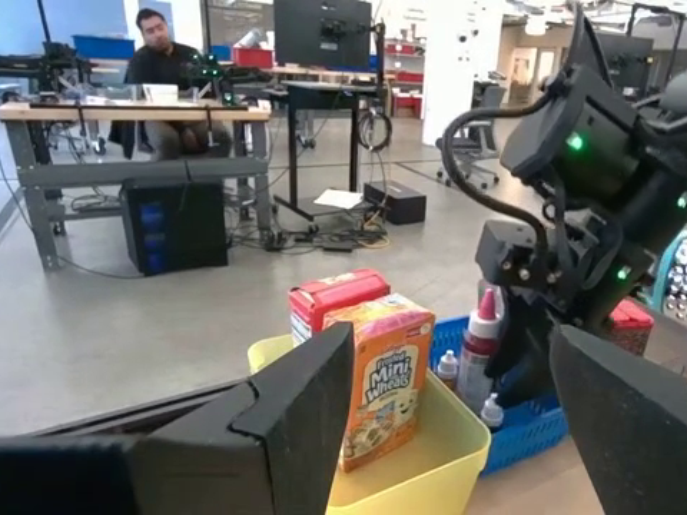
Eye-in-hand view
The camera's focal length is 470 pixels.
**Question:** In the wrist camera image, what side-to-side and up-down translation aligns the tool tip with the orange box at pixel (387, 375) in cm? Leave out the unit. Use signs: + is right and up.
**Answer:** [-2.9, -13.8]

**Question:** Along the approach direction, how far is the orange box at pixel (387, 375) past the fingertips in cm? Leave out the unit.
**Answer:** 19.3

